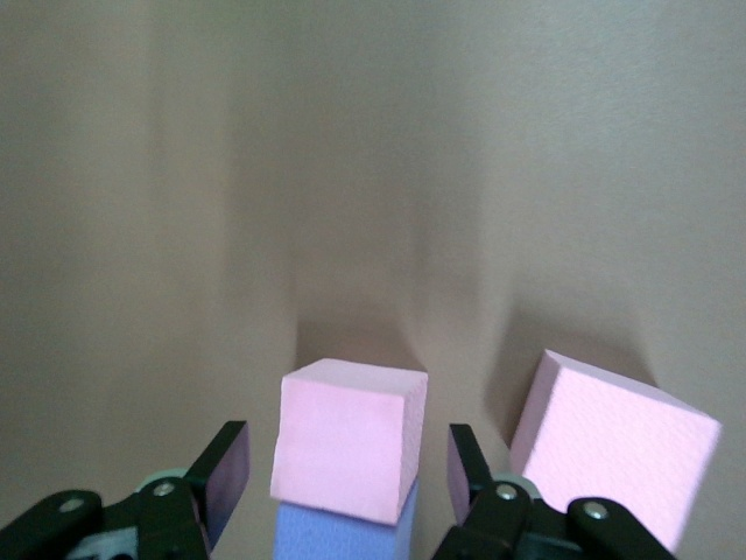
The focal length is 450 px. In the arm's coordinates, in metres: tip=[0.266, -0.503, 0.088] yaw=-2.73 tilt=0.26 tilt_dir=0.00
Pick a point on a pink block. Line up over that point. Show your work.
Pink block: at (351, 417)
Going straight down, the gripper lands at: (368, 432)
Gap right in the picture ≈ -0.008 m
Gap up in the picture ≈ 0.007 m
Picture right, in the arm's axes = (cos(yaw), sin(yaw)) = (cos(-2.73), sin(-2.73)) = (-0.916, -0.400)
Picture up, in the arm's axes = (-sin(yaw), cos(yaw)) = (0.400, -0.916)
Move = gap right × picture right + gap up × picture up = -0.008 × (-0.916, -0.400) + 0.007 × (0.400, -0.916) = (0.010, -0.003) m
Target = tip + move = (0.266, -0.503) + (0.010, -0.003) = (0.276, -0.506) m
Length of the move = √(0.010² + (-0.003)²) = 0.010 m
Lined up before the move (within 0.02 m)? 0.010 < 0.02, so yes
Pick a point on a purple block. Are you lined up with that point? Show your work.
Purple block: at (309, 533)
Going straight down, the gripper lands at: (368, 432)
Gap right in the picture ≈ -0.027 m
Gap up in the picture ≈ -0.044 m
Picture right, in the arm's axes = (cos(yaw), sin(yaw)) = (cos(-2.73), sin(-2.73)) = (-0.916, -0.400)
Picture up, in the arm's axes = (-sin(yaw), cos(yaw)) = (0.400, -0.916)
Move = gap right × picture right + gap up × picture up = -0.027 × (-0.916, -0.400) + (-0.044) × (0.400, -0.916) = (0.007, 0.051) m
Target = tip + move = (0.266, -0.503) + (0.007, 0.051) = (0.273, -0.452) m
Length of the move = √(0.007² + 0.051²) = 0.051 m
Lined up (within 0.02 m)? 0.051 ≥ 0.02, so no
